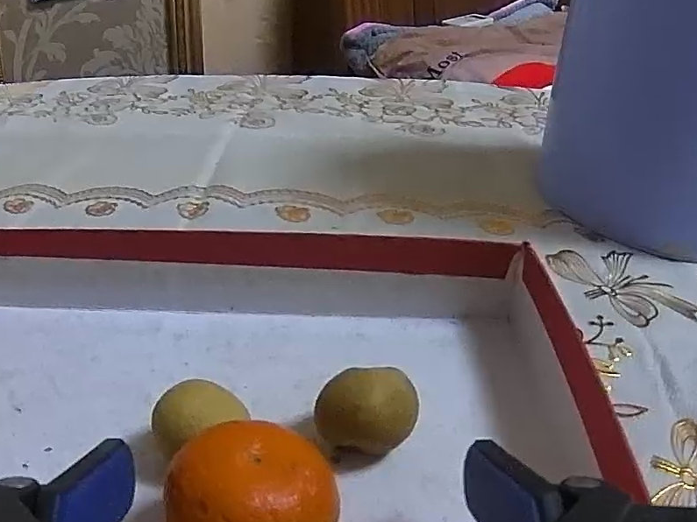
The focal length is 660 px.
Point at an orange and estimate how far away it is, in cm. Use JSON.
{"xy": [252, 504], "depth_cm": 14.3}
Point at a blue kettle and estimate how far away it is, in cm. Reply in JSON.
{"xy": [675, 113], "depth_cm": 28.4}
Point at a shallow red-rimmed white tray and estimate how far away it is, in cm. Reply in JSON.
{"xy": [37, 346], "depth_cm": 24.1}
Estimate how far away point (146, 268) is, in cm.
25.2
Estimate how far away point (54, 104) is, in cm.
51.7
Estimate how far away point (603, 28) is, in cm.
30.1
